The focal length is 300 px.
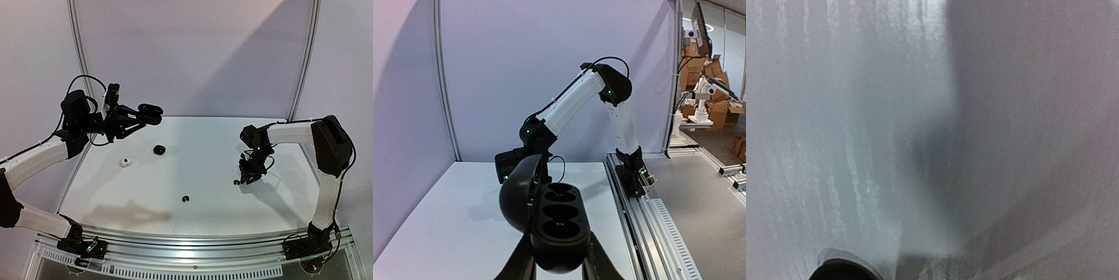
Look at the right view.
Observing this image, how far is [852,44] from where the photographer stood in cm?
6.3

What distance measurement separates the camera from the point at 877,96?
0.067 metres

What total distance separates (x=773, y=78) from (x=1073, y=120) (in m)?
0.073

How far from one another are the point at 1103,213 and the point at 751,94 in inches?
3.93

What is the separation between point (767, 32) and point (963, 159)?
0.058 m

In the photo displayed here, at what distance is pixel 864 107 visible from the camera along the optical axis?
68 millimetres

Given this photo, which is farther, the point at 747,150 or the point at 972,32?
the point at 747,150

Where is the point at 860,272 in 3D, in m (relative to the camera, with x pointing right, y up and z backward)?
(-0.024, -0.043, -0.089)

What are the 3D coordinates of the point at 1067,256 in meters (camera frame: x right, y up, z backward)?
(0.039, -0.032, -0.075)

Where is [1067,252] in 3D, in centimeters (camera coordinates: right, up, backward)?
(3.9, -3.1, -7.5)

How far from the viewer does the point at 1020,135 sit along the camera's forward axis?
0.212 feet

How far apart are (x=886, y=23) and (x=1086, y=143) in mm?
51

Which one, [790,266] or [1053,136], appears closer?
[1053,136]

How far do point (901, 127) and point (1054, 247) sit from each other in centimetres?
5.3

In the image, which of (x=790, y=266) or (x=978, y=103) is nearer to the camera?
(x=978, y=103)

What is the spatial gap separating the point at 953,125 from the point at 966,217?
2.5 cm

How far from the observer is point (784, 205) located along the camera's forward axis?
0.086 metres

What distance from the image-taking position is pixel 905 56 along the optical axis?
6.2 cm

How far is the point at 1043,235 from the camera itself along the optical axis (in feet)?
0.242

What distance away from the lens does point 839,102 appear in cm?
6.9

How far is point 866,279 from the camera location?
0.293 feet
